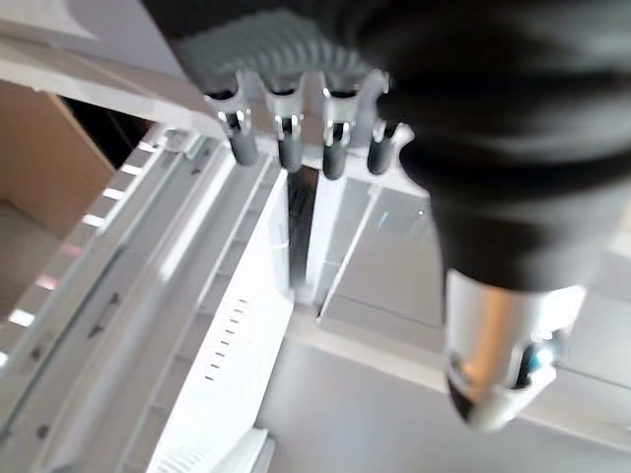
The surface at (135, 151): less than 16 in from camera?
Yep.

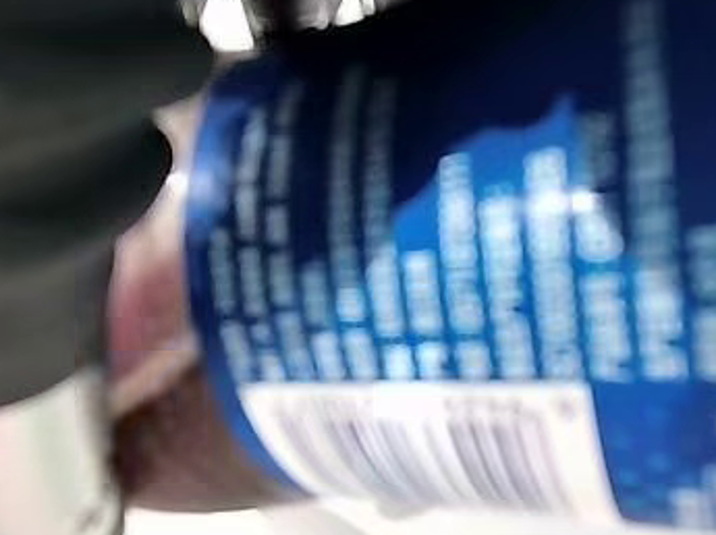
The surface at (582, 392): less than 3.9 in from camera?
Yep.

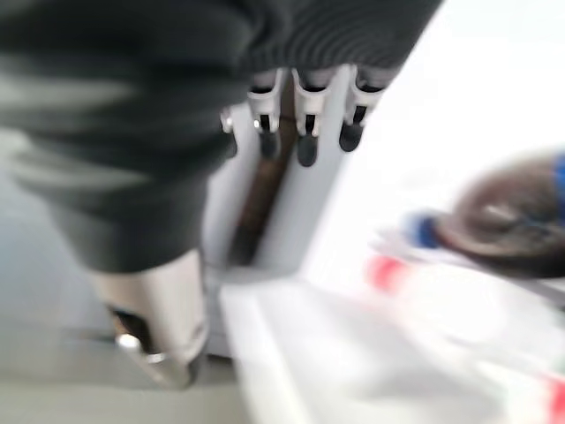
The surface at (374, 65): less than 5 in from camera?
Yep.

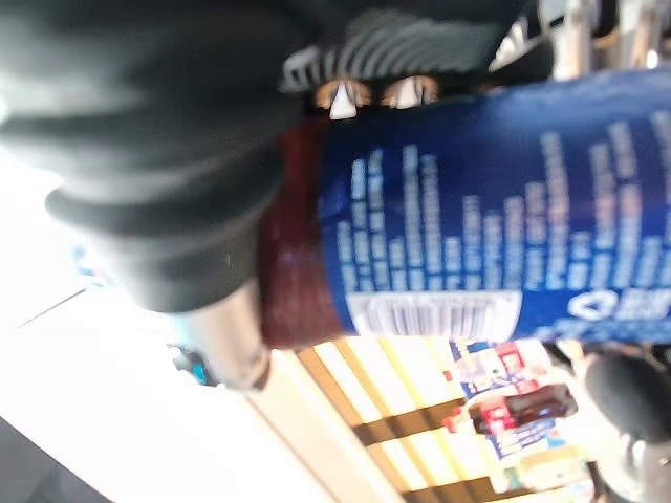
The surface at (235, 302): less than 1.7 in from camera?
Nope.

